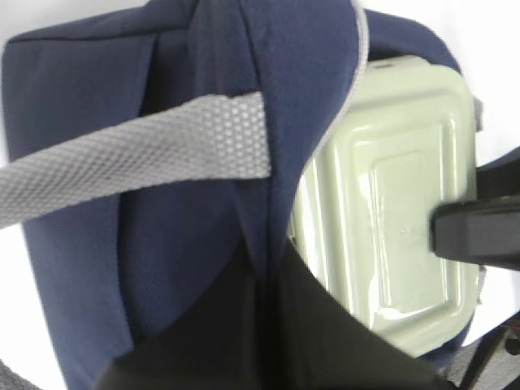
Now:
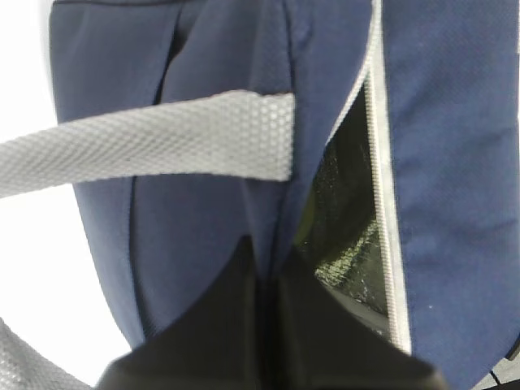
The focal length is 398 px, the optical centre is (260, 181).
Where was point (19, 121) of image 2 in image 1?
out of view
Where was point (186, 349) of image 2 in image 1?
on the gripper
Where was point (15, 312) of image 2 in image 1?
out of view
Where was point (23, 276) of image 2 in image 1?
out of view
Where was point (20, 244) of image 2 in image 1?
out of view
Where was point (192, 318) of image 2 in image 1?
on the gripper
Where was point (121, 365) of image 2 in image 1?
on the gripper
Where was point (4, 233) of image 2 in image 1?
out of view
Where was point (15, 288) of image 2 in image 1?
out of view
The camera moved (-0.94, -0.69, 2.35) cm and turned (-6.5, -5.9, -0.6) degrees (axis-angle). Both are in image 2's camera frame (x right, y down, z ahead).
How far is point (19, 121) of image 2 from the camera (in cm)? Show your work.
Match in image 1: out of view, so can't triangulate
Depth ≈ 27.6 cm
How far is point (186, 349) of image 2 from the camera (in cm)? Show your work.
Match in image 1: it moves with the camera, so can't triangulate
Depth ≈ 6.2 cm
